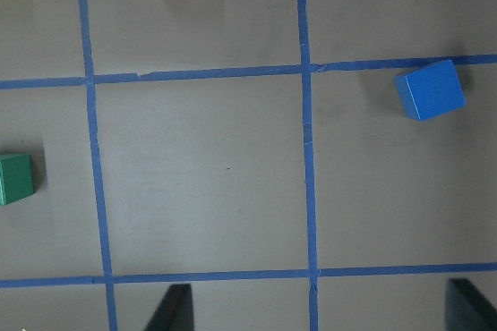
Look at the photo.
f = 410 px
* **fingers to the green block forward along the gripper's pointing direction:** 297 millimeters
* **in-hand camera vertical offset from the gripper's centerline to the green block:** up 2 millimeters
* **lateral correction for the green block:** left
